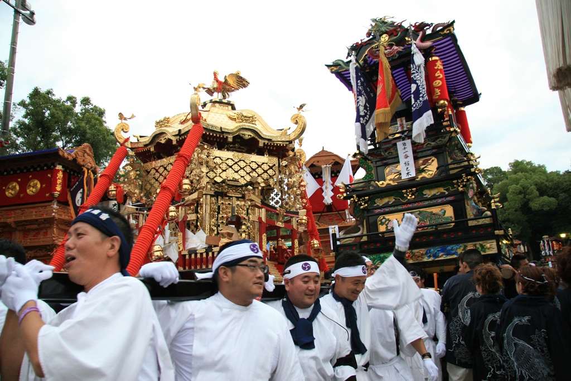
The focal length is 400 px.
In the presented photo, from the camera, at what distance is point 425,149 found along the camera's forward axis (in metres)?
13.5

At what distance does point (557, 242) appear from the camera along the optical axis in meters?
21.8

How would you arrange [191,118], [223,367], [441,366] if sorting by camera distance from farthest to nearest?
[191,118], [441,366], [223,367]

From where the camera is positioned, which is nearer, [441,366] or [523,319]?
[523,319]

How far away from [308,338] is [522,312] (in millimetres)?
1943

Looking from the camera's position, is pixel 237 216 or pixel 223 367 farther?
pixel 237 216

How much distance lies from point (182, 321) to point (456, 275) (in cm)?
418

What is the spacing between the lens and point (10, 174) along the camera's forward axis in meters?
13.4

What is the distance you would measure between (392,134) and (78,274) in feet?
43.8

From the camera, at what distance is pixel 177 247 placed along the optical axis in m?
9.47

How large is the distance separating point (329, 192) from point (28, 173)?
10.7 metres

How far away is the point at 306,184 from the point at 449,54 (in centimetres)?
786

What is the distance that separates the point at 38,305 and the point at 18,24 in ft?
38.6

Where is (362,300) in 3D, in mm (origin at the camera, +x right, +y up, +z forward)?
(719, -1030, 3764)

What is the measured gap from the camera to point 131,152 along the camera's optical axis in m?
10.5

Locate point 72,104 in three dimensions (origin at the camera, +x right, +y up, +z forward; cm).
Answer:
(-994, 403, 1872)

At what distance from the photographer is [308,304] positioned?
10.6 feet

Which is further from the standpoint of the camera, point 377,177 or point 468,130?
point 468,130

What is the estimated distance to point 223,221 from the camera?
9.48m

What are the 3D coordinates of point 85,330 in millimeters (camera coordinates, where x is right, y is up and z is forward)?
(-786, -549, 1574)

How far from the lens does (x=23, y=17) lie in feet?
35.2

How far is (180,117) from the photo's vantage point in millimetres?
10703

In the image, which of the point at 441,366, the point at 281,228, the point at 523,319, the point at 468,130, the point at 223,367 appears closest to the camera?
the point at 223,367
